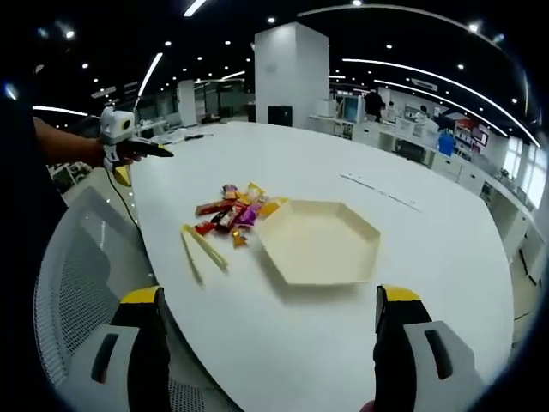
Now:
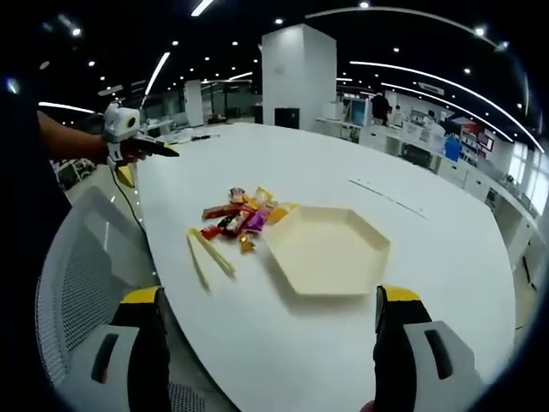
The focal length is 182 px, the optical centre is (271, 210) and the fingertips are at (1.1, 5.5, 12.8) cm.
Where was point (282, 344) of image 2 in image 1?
[276, 335]
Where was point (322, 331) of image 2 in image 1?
[316, 321]
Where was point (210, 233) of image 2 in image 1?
[204, 228]
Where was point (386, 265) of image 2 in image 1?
[377, 256]
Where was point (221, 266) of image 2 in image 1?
[214, 260]
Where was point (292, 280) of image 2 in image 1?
[283, 272]
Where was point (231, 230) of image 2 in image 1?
[224, 225]
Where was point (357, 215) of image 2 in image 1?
[348, 209]
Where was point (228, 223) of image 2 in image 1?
[221, 219]
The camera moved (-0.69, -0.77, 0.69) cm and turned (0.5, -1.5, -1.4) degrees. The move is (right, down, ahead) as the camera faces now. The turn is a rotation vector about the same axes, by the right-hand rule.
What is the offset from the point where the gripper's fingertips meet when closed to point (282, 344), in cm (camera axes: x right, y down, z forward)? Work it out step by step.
In image 1: (276, 335)
Lens distortion: too large to triangulate
Estimated depth ≈ 17.2 cm
Right of the camera ≈ 1.3 cm
Down from the camera ≈ 16.0 cm
Offset = (right, down, depth) - fingertips = (1.3, 16.0, 17.2) - (1.1, 5.5, 12.8) = (0.2, 10.5, 4.4) cm
Between the fingers? no
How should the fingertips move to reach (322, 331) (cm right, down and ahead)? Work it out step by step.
In image 1: (316, 321)
Lens distortion: too large to triangulate
Estimated depth ≈ 18.3 cm
Right of the camera ≈ 6.4 cm
Down from the camera ≈ 15.2 cm
Offset = (right, down, depth) - fingertips = (6.4, 15.2, 18.3) - (1.1, 5.5, 12.8) = (5.3, 9.7, 5.5) cm
Between the fingers? no
